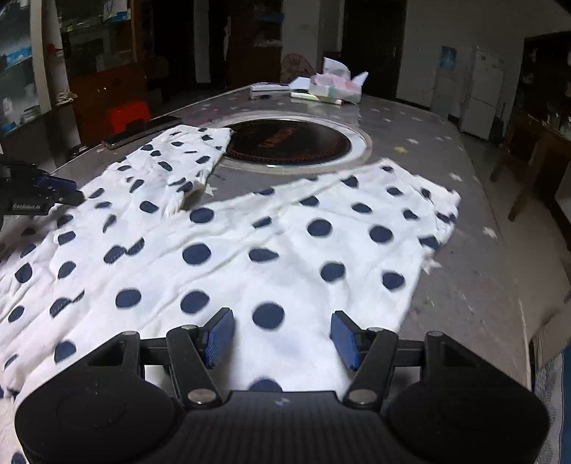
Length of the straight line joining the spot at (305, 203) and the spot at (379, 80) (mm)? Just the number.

4798

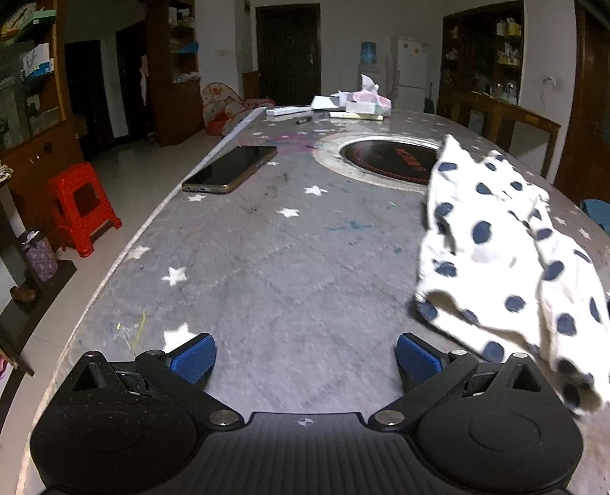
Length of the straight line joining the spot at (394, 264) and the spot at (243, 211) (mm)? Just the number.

161

